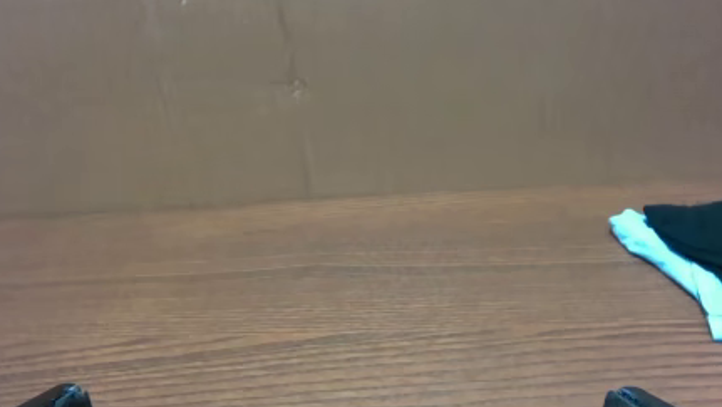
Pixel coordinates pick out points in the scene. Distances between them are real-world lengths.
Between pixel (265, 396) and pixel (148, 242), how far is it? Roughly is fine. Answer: approx. 30 centimetres
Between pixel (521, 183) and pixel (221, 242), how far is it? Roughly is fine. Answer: approx. 34 centimetres
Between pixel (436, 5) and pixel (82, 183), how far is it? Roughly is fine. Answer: approx. 46 centimetres
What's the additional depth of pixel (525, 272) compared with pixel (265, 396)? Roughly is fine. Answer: approx. 11 centimetres
